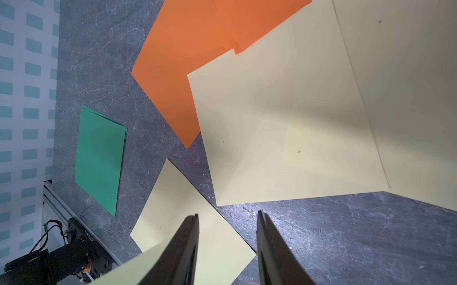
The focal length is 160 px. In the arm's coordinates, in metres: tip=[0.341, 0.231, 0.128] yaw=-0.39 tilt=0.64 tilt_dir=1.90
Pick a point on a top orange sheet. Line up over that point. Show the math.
Top orange sheet: at (199, 29)
Where the gripper would land: (267, 182)
Gap right in the picture: about -0.098 m
Gap up in the picture: about 0.203 m
Picture right, in the arm's axes = (cos(yaw), sin(yaw)) = (cos(-0.39), sin(-0.39)) = (0.925, -0.380)
Picture up, in the arm's axes = (-sin(yaw), cos(yaw)) = (0.380, 0.925)
Move = gap right * picture right + gap up * picture up = -0.098 * (0.925, -0.380) + 0.203 * (0.380, 0.925) = (-0.014, 0.225) m
Goal = tip + move = (0.341, 0.231) + (-0.014, 0.225) = (0.327, 0.456) m
Length of the move = sqrt((-0.014)^2 + 0.225^2) = 0.225 m
Lined up to begin with (within 0.02 m)? 0.225 >= 0.02, so no
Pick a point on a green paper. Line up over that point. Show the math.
Green paper: at (102, 133)
Where the gripper would land: (267, 182)
Gap right in the picture: about -0.368 m
Gap up in the picture: about 0.063 m
Picture right, in the arm's axes = (cos(yaw), sin(yaw)) = (cos(-0.39), sin(-0.39)) = (0.925, -0.380)
Picture up, in the arm's axes = (-sin(yaw), cos(yaw)) = (0.380, 0.925)
Move = gap right * picture right + gap up * picture up = -0.368 * (0.925, -0.380) + 0.063 * (0.380, 0.925) = (-0.316, 0.198) m
Goal = tip + move = (0.341, 0.231) + (-0.316, 0.198) = (0.025, 0.429) m
Length of the move = sqrt((-0.316)^2 + 0.198^2) = 0.373 m
Lined up to begin with (within 0.02 m)? 0.373 >= 0.02, so no
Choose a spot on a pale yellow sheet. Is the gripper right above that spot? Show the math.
Pale yellow sheet: at (288, 137)
Where the gripper would land: (267, 182)
Gap right in the picture: about 0.025 m
Gap up in the picture: about 0.053 m
Picture right, in the arm's axes = (cos(yaw), sin(yaw)) = (cos(-0.39), sin(-0.39)) = (0.925, -0.380)
Picture up, in the arm's axes = (-sin(yaw), cos(yaw)) = (0.380, 0.925)
Move = gap right * picture right + gap up * picture up = 0.025 * (0.925, -0.380) + 0.053 * (0.380, 0.925) = (0.043, 0.040) m
Goal = tip + move = (0.341, 0.231) + (0.043, 0.040) = (0.384, 0.271) m
Length of the move = sqrt(0.043^2 + 0.040^2) = 0.059 m
Lined up (within 0.02 m)? 0.059 >= 0.02, so no
